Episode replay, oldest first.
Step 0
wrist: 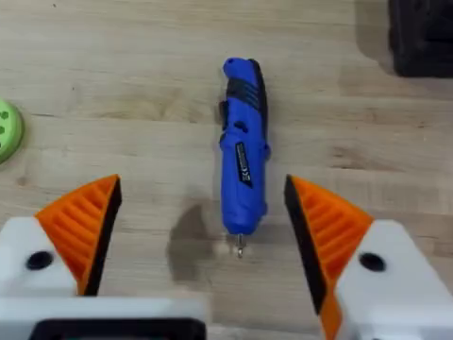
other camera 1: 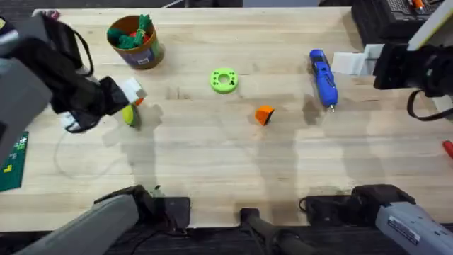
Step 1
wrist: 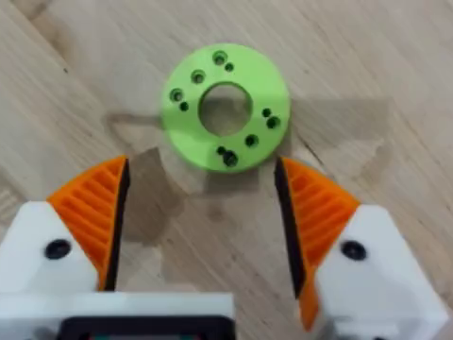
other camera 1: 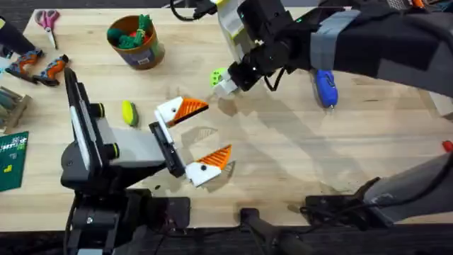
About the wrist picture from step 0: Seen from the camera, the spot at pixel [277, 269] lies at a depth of 0.390 metres.
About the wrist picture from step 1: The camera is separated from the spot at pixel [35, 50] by 0.248 metres.
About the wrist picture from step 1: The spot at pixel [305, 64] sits 0.262 metres from the camera.
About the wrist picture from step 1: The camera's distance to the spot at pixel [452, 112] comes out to 0.272 metres.
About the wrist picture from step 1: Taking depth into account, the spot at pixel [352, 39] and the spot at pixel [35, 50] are 0.238 metres apart.
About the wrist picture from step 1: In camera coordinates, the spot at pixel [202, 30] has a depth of 0.256 metres.
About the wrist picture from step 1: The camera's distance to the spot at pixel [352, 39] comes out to 0.263 metres.
